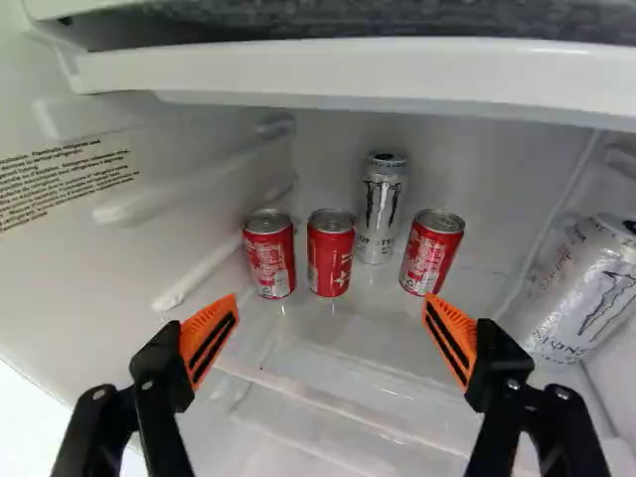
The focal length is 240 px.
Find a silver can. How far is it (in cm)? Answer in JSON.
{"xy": [380, 209], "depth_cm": 30.8}
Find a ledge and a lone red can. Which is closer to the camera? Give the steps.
Ledge: pixel (329, 74), depth: about 8.2 cm
Lone red can: pixel (430, 255), depth: about 27.4 cm
Comparison: 8.2 < 27.4
Answer: ledge
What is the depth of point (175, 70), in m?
0.098
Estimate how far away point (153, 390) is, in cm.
10.5
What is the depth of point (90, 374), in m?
0.159
